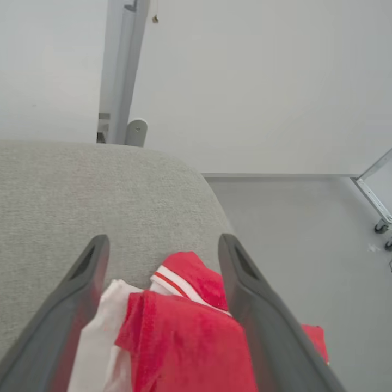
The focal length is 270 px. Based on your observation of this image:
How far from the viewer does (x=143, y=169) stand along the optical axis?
37.3 cm

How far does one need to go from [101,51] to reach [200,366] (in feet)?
1.341

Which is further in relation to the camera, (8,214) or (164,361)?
(8,214)

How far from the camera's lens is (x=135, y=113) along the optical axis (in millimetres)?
575

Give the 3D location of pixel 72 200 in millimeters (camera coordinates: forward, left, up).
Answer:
(285, 137, -5)

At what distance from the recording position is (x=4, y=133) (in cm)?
40.5

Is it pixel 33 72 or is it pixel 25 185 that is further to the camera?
pixel 33 72

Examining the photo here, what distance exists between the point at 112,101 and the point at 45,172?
288 millimetres

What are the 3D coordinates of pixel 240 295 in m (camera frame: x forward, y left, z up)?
(0.086, -0.014, -0.031)

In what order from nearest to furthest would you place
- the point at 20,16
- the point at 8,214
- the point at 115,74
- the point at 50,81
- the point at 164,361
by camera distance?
1. the point at 164,361
2. the point at 8,214
3. the point at 20,16
4. the point at 50,81
5. the point at 115,74

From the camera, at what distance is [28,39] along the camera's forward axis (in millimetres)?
326

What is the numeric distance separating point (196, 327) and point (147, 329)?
3.4cm

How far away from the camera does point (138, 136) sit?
0.621m

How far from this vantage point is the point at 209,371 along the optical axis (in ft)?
0.583

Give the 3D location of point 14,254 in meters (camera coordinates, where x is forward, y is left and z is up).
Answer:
(0.219, 0.161, -0.052)

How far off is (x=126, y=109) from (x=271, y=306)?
0.545 metres

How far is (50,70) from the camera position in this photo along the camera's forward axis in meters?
0.366

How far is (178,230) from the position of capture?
1.038 feet

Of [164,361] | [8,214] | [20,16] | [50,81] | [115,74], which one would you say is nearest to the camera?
[164,361]

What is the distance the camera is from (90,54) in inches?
14.79

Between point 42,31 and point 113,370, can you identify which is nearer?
point 113,370

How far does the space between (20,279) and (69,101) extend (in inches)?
12.36

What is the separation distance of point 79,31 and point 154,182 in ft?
0.765
